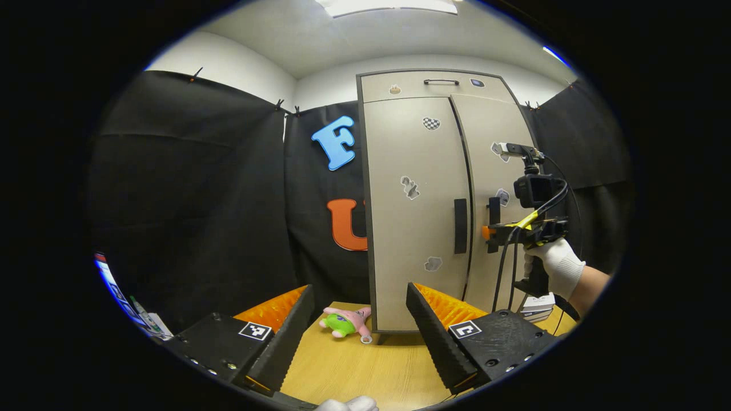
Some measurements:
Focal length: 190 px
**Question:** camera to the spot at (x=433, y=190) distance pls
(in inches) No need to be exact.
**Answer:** 17 inches

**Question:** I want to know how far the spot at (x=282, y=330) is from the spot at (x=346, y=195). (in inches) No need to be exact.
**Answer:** 35 inches

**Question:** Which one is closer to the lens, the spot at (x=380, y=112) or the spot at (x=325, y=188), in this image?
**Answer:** the spot at (x=380, y=112)

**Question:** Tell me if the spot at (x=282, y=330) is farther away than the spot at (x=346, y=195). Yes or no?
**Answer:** no

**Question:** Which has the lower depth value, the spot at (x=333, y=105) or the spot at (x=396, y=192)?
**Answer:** the spot at (x=396, y=192)

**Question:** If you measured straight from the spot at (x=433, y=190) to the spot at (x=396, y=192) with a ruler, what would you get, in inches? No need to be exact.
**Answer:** 4 inches

